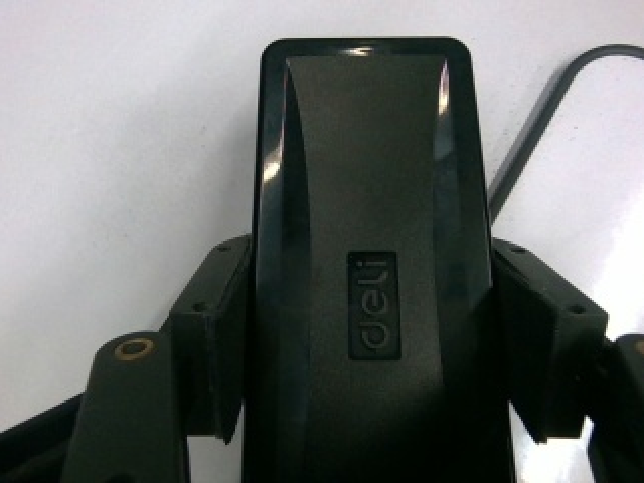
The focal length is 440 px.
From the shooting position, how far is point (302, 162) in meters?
0.085

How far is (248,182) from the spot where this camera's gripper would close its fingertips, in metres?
0.047

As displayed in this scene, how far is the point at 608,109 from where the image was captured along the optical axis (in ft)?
0.417

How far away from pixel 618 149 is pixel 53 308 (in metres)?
0.169

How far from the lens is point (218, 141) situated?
0.138 metres

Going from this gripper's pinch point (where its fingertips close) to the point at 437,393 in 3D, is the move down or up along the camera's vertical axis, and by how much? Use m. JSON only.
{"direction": "down", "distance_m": 0.018}

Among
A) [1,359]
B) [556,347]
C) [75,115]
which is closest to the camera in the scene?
[556,347]

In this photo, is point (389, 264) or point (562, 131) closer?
point (389, 264)

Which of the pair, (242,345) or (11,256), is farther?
(11,256)

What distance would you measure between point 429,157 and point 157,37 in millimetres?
115

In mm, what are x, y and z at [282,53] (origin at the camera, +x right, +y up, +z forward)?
(-8, 39, 91)

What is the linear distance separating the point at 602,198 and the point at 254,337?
0.340ft

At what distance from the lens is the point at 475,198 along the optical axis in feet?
0.271

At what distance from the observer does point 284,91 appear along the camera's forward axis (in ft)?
0.293

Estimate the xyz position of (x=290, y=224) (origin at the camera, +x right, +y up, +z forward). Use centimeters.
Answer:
(-0.6, 0.3, 8.1)

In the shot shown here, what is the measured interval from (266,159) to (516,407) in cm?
6.4

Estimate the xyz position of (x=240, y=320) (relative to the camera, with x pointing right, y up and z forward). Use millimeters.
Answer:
(-14, -14, 75)

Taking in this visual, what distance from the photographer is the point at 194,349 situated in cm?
6.5

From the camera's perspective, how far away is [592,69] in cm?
13.1

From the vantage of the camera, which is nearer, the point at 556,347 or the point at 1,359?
the point at 556,347

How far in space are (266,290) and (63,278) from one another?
8.3cm

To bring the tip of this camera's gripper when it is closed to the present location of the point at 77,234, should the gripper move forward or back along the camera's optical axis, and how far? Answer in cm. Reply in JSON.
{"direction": "forward", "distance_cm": 1.9}

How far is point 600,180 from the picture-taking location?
0.121 metres

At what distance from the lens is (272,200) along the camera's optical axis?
0.273 feet

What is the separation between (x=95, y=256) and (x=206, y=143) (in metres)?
0.047

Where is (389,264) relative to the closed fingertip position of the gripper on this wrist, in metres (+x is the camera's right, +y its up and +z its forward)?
(0.001, 0.003, -0.035)

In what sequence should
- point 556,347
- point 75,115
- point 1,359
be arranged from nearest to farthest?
point 556,347, point 1,359, point 75,115
